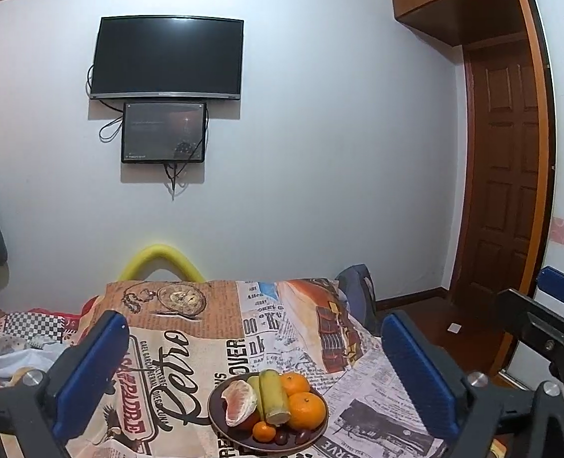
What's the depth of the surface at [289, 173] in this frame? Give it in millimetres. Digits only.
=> 1614
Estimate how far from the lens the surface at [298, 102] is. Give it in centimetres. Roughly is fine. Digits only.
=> 155
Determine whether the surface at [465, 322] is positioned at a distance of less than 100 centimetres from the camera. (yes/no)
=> No
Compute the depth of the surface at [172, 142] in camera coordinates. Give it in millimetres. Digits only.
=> 1305
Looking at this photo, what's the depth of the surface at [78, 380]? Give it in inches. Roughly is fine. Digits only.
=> 3
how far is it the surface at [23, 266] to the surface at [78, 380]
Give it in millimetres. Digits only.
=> 1710
